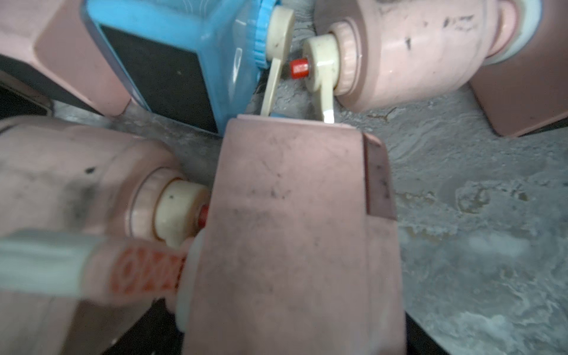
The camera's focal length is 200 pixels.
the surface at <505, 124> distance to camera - 12.5cm.
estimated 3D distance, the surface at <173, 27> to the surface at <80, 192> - 6.3cm.
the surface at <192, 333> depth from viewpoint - 5.0cm.
